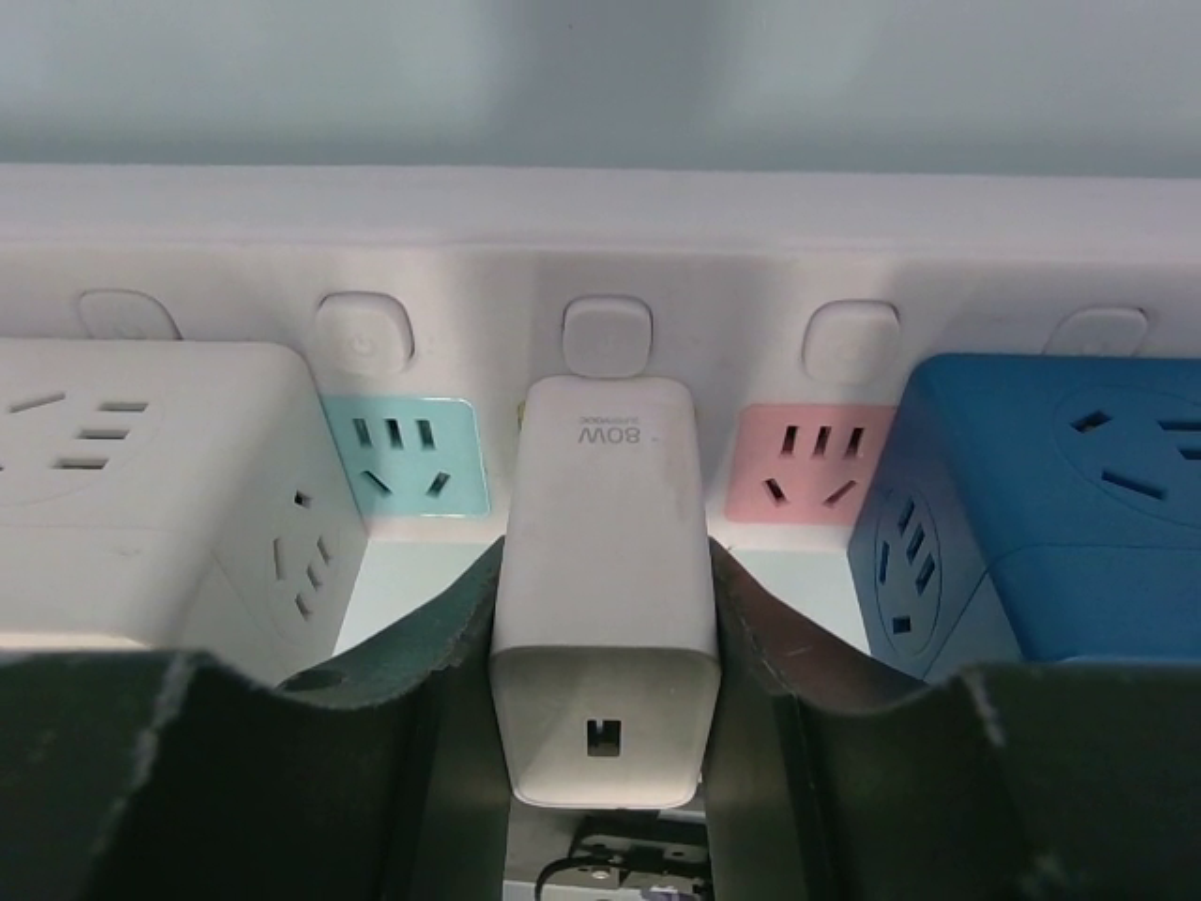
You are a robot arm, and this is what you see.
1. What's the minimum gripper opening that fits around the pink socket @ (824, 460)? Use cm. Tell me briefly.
Measured across, the pink socket @ (824, 460) comes to 2.8 centimeters.
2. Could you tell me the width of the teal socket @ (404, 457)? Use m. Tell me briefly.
In reality, the teal socket @ (404, 457) is 0.029 meters wide.
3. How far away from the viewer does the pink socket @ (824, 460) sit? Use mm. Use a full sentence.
From the lens, the pink socket @ (824, 460) is about 143 millimeters away.
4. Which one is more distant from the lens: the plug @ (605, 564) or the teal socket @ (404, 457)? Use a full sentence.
From the camera's viewpoint, the farther of the plug @ (605, 564) and the teal socket @ (404, 457) is the teal socket.
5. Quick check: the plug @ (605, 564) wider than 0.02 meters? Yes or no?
Yes.
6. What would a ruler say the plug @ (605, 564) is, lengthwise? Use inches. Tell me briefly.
Physically, the plug @ (605, 564) is about 2.9 inches in length.
